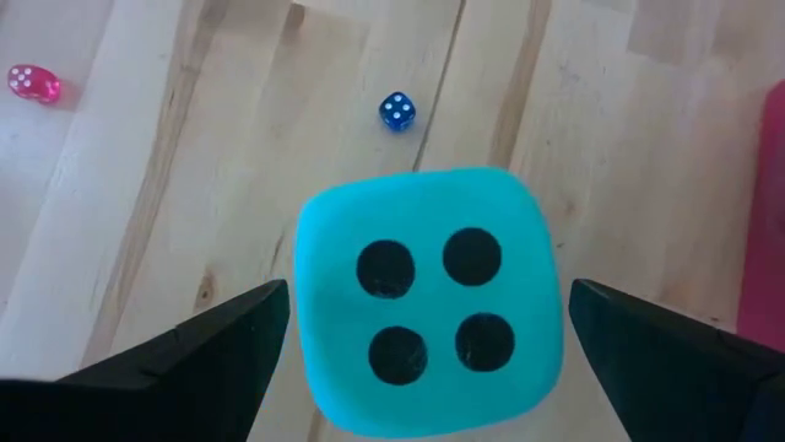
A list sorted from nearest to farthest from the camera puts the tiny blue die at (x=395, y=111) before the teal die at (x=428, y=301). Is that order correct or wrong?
wrong
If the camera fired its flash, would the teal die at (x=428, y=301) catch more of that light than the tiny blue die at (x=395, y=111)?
yes
